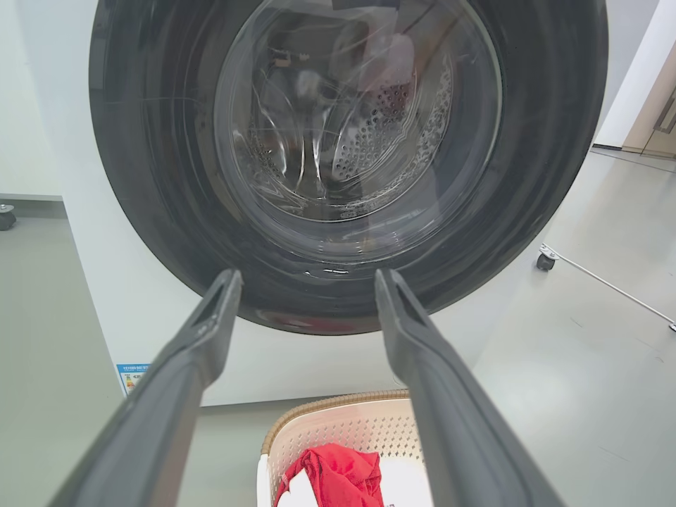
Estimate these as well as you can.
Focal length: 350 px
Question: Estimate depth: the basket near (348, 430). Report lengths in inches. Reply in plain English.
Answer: Around 20.3 inches.

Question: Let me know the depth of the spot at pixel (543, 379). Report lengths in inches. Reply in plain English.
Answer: That's 31.8 inches.

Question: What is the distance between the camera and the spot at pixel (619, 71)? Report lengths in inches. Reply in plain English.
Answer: 14.4 inches from the camera.

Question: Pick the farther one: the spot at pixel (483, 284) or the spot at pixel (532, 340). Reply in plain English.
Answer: the spot at pixel (532, 340)

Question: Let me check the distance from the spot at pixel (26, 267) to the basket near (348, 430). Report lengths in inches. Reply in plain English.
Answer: It comes to 30.0 inches.

